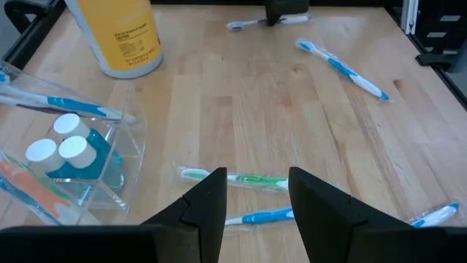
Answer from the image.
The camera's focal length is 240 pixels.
Question: how much to move the arm left or right and up or down so it lines up with the blue-bristled toothbrush at (x=263, y=218)
In m, please. Round it. Leave out the unit. Count right and up as positive.
Answer: (0.02, -0.12)

Question: How distant is the small blue bottle at (x=70, y=127) from the gripper fingertips (m)? Round it. Leave out the unit.
Answer: 0.19

Question: Would the gripper still be short of the blue-bristled toothbrush at (x=263, y=218) after advancing 0.06 m in the direction it points?
Answer: yep

